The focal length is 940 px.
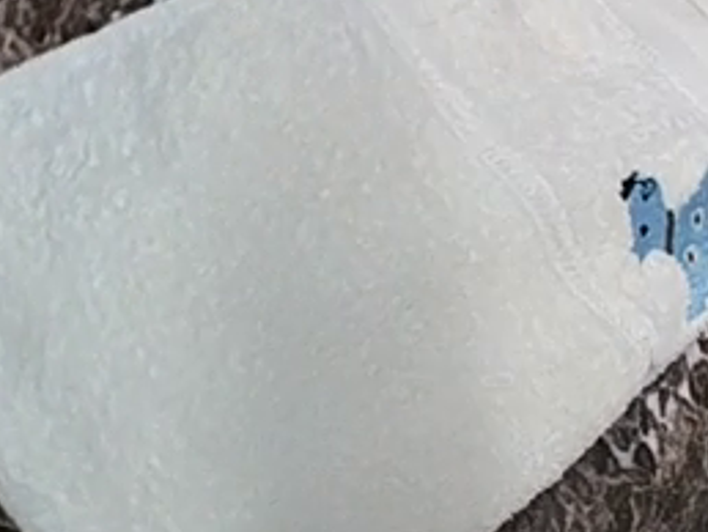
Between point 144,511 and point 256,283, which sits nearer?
point 144,511

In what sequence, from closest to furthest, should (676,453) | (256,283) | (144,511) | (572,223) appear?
(144,511) < (256,283) < (572,223) < (676,453)

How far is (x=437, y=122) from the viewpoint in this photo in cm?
20.9

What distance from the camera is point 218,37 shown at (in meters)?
0.186

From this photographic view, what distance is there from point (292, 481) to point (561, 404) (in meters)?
0.066

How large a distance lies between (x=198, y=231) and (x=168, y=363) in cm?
2.6

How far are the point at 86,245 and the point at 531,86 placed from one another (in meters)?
0.117

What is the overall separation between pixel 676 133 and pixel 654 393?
0.068m

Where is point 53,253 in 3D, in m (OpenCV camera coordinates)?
(-0.052, -0.002, 0.159)

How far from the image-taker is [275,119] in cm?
18.9

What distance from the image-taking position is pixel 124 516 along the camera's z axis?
15.3cm

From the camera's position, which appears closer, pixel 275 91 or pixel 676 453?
pixel 275 91

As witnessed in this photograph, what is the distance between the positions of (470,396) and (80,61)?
0.331 feet

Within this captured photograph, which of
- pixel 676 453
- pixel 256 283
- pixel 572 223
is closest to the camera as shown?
pixel 256 283

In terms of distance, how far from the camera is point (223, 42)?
0.611ft

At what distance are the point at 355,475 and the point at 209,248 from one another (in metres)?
0.051

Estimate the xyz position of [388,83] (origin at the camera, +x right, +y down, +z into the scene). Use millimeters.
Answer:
(8, -40, 206)

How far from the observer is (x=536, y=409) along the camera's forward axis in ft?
0.649

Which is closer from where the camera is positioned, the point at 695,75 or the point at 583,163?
the point at 583,163

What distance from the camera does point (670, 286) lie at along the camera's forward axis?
226 millimetres

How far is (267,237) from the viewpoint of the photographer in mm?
183

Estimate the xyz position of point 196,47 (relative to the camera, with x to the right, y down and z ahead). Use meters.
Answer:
(-0.030, -0.044, 0.183)

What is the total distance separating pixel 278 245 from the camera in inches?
7.21
